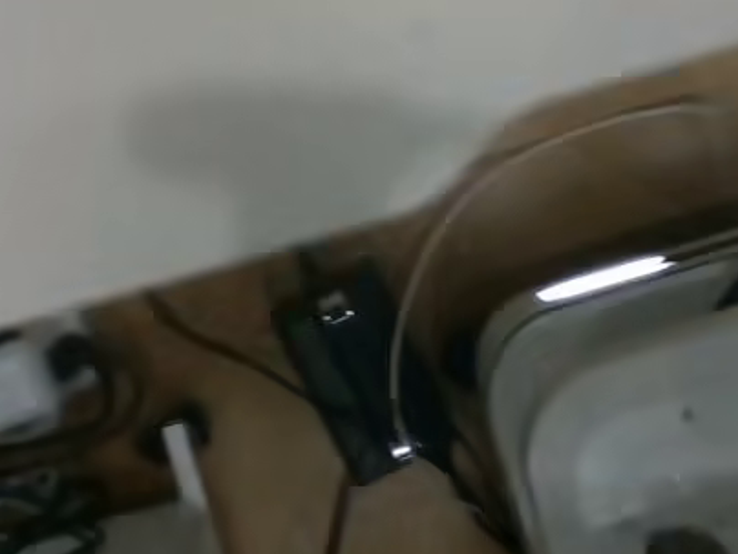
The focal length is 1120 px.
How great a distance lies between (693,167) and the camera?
849 millimetres

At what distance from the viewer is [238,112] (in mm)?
369

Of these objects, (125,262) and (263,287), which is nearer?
(125,262)

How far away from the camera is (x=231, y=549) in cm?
87.9

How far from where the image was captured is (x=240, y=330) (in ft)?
2.788

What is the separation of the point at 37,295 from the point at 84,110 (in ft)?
0.201

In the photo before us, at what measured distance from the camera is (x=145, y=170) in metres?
0.369

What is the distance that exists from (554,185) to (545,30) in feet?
1.563

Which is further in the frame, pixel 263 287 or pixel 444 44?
pixel 263 287

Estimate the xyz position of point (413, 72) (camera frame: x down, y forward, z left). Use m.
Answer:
(-0.067, 0.371, -0.015)

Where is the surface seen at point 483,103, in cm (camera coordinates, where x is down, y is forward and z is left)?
(-5.8, 37.5, -3.8)

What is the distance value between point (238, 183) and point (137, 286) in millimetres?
47

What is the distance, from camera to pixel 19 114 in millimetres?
363

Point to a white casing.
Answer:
(737, 395)

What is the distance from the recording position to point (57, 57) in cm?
36.1

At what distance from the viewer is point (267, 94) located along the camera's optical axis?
14.50 inches

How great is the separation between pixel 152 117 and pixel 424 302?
0.500m
